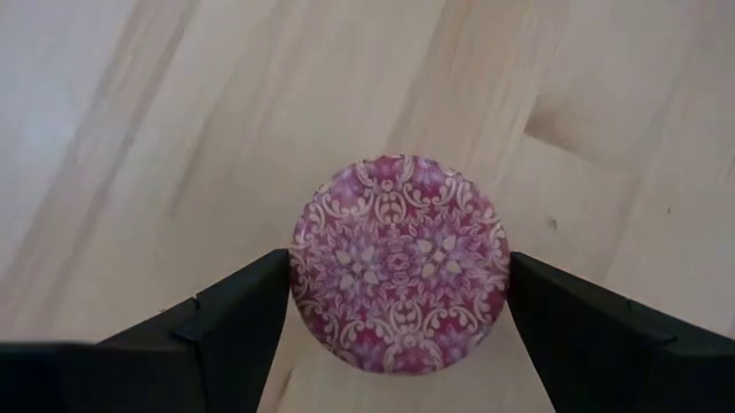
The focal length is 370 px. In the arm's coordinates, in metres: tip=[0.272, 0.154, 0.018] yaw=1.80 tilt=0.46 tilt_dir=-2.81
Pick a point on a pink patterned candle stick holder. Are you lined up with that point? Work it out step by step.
Pink patterned candle stick holder: pixel (400, 230)
Where the gripper would land: (401, 268)
Offset right in the picture ≈ -0.001 m
Offset up in the picture ≈ 0.010 m
Picture right, in the arm's axes = (cos(yaw), sin(yaw)) = (cos(1.80), sin(1.80)) = (-0.227, 0.974)
Picture up, in the arm's axes = (-sin(yaw), cos(yaw)) = (-0.974, -0.227)
Move = offset right × picture right + offset up × picture up = -0.001 × (-0.227, 0.974) + 0.010 × (-0.974, -0.227) = (-0.010, -0.003) m
Target = tip + move = (0.272, 0.154) + (-0.010, -0.003) = (0.262, 0.151) m
Distance to move = √((-0.010)² + (-0.003)²) = 0.010 m
Lined up (within 0.02 m)? 0.010 < 0.02, so yes
